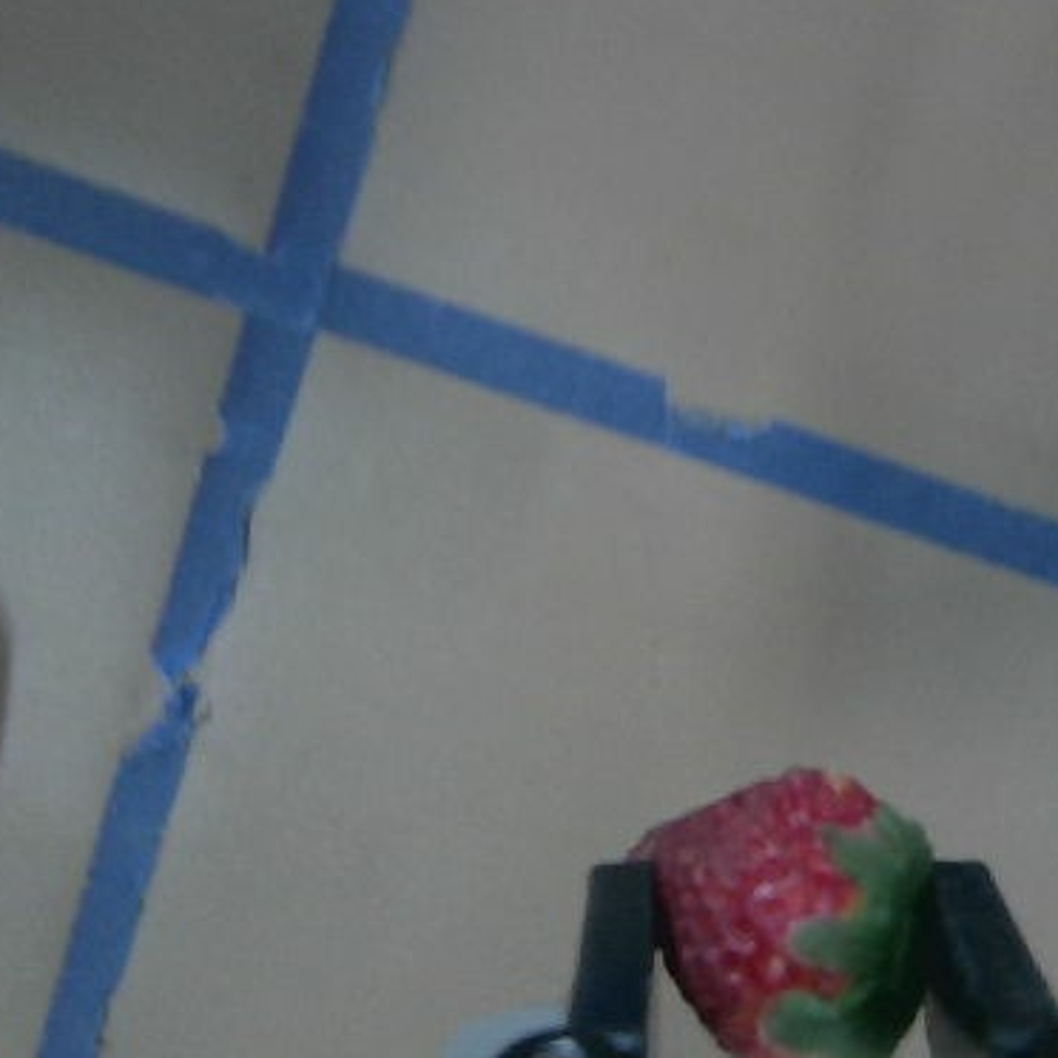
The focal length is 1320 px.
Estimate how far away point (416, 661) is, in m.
0.201
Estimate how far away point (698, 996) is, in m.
0.138
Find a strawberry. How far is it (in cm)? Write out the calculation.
Pixel: (789, 880)
Opposite edges: (678, 981), (923, 889)
Size in pixels = sqrt((923 - 678)^2 + (981 - 889)^2) = 262 px
Physical size ≈ 2.8 cm
Distance from the camera = focal length * physical size / size in pixels = 1320 * 2.8 / 262 = 14.1 cm
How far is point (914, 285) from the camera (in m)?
0.188
